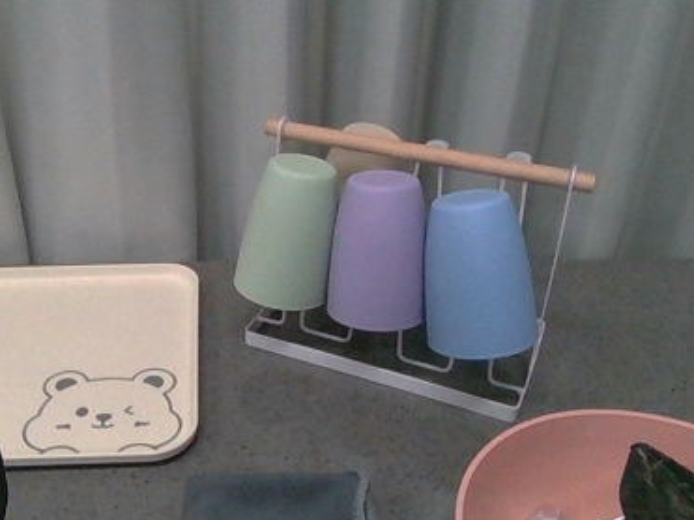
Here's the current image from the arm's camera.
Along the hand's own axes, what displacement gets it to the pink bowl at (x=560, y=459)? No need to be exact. Right: 7 inches, then down: 9 inches, then forward: 10 inches
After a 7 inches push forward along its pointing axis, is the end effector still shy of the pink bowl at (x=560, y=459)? Yes
